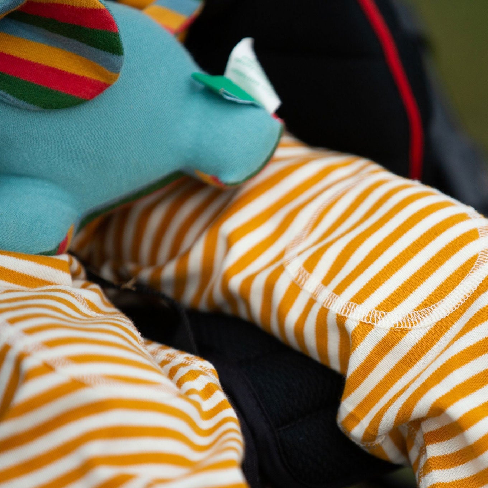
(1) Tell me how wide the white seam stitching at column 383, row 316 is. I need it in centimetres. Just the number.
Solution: 7.4
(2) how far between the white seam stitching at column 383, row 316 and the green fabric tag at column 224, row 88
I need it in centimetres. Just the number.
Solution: 11.5
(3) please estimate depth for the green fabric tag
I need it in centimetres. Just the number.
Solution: 35.8
